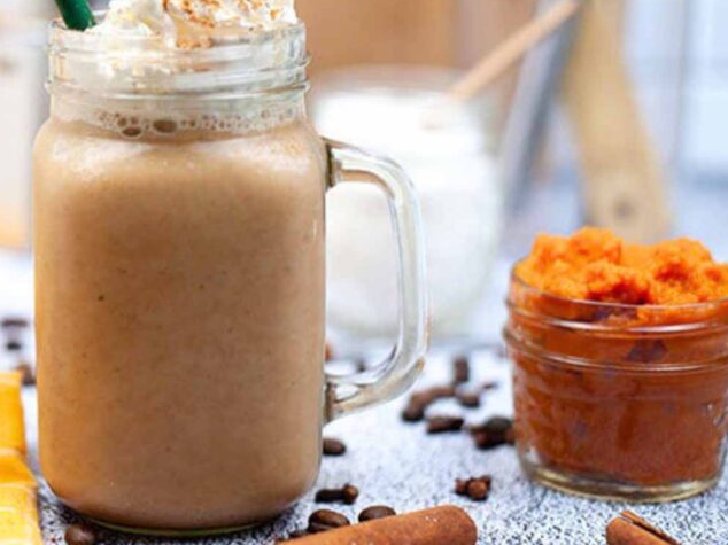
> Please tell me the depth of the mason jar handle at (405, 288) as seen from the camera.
About 61.3 cm from the camera.
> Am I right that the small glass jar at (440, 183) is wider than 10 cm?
No
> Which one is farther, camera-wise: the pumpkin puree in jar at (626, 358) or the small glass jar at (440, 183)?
The farther one is the small glass jar.
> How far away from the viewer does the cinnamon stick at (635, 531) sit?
It's roughly 56.2 cm from the lens.
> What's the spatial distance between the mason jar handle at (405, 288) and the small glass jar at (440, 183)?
Best guess: 17.3 cm.
